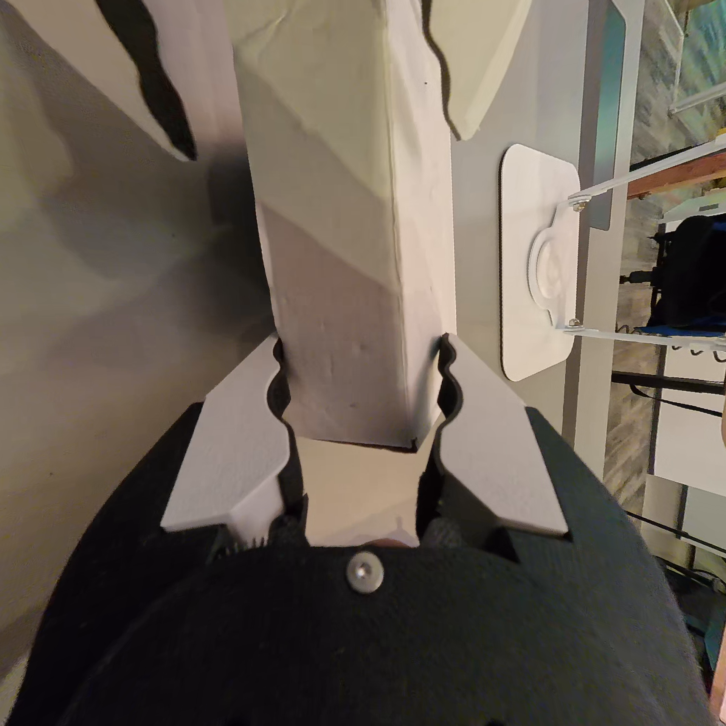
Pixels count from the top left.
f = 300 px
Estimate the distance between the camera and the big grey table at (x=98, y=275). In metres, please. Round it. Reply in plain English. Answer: The distance from the camera to the big grey table at (x=98, y=275) is 0.12 m.
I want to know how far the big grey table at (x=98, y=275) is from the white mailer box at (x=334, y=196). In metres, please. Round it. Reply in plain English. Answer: The actual distance between the big grey table at (x=98, y=275) and the white mailer box at (x=334, y=196) is close to 0.10 m.
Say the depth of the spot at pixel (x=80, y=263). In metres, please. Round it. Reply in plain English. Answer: Looking through the camera, the spot at pixel (x=80, y=263) is about 0.12 m away.
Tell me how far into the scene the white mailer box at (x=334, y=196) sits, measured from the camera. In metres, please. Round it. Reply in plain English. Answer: In this image, the depth of the white mailer box at (x=334, y=196) is roughly 0.09 m.
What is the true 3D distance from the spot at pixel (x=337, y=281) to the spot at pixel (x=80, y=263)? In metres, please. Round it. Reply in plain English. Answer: The estimated distance from the spot at pixel (x=80, y=263) to the spot at pixel (x=337, y=281) is 0.11 m.
